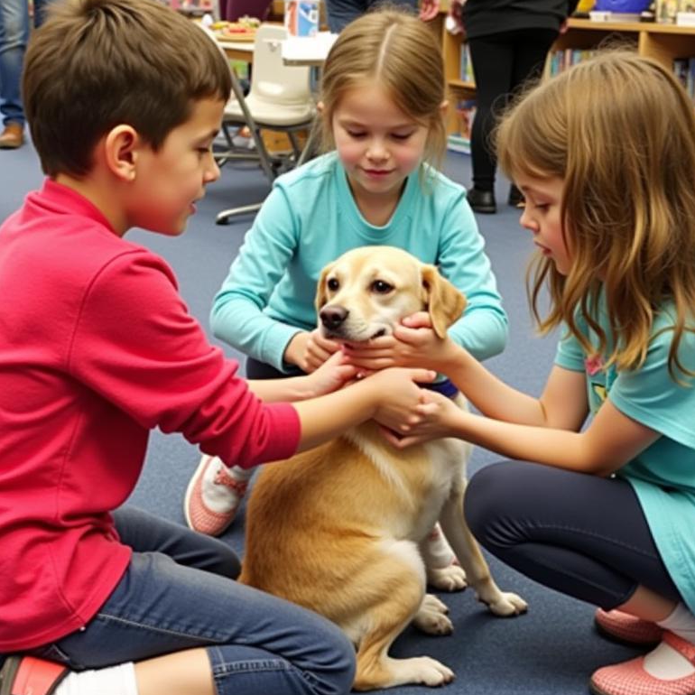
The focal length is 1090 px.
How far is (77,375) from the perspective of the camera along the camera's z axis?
53.9 inches

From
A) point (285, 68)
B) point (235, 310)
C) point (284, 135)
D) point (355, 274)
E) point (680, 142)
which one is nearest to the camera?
point (680, 142)

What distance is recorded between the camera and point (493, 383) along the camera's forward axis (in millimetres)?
1796

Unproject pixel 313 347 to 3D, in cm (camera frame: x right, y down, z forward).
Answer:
(-6, 0, 182)

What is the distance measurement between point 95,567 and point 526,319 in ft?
7.81

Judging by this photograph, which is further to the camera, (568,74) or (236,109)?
(236,109)

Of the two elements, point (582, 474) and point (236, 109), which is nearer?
point (582, 474)

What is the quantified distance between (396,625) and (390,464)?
0.24 metres

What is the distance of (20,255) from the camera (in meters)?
1.37

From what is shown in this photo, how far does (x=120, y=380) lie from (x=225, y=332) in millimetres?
726

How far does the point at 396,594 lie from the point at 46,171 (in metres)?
0.78

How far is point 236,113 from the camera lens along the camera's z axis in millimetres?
5356

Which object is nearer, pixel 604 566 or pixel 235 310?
pixel 604 566

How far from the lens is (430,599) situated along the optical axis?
72.7 inches

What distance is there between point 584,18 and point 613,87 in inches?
186

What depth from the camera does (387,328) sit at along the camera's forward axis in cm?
171

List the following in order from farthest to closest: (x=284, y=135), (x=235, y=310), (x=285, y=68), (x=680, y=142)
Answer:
(x=284, y=135) > (x=285, y=68) > (x=235, y=310) > (x=680, y=142)

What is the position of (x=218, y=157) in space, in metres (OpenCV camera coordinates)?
(-0.71, -1.05, 6.06)

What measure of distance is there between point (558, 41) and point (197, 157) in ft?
16.8

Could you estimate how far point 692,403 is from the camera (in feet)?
4.79

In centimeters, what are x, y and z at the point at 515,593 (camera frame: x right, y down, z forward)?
(30, 44, 194)

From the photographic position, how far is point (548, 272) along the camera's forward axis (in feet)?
5.82

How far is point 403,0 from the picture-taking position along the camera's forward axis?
4911mm
